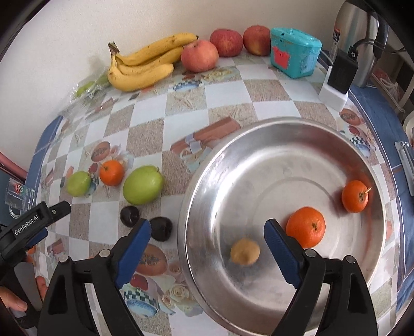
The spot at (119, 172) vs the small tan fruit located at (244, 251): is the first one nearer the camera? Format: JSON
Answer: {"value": false}
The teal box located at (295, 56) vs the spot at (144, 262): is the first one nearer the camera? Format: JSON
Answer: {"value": false}
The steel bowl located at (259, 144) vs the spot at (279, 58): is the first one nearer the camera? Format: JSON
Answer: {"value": true}
